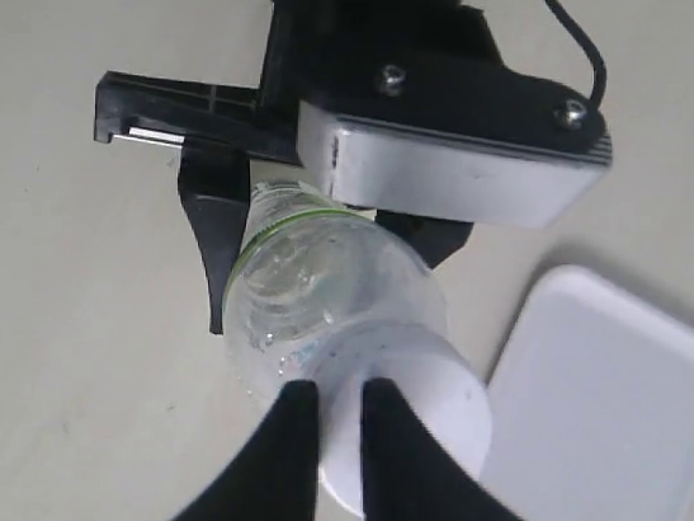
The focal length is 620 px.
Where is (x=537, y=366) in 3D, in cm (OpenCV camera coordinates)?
(12.5, 7.0, 41.6)

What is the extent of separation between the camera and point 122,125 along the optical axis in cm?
20.5

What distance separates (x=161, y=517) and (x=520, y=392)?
0.762 ft

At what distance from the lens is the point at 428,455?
0.089 metres

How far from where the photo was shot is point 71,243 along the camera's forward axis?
12.40 inches

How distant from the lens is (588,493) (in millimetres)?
442

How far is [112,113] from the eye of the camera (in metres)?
0.202

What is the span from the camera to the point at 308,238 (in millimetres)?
185

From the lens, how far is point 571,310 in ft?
1.379

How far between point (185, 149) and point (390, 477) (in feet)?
0.516

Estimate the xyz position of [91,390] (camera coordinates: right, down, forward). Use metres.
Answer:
(-0.133, 0.068, 0.326)

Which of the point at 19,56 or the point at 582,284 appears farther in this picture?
the point at 582,284

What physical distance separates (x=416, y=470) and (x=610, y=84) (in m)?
0.390

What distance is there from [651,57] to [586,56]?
0.169 feet

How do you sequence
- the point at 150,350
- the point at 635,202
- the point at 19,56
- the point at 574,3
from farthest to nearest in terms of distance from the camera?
1. the point at 635,202
2. the point at 574,3
3. the point at 150,350
4. the point at 19,56

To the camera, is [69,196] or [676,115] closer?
[69,196]

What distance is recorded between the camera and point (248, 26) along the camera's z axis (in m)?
0.330

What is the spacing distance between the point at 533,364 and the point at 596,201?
0.115 metres

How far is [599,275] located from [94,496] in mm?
334

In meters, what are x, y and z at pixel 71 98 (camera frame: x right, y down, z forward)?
(-0.136, -0.080, 0.307)

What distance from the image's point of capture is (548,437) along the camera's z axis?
1.396ft

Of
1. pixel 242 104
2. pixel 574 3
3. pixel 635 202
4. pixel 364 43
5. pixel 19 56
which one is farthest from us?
pixel 635 202

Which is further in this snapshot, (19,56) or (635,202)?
(635,202)
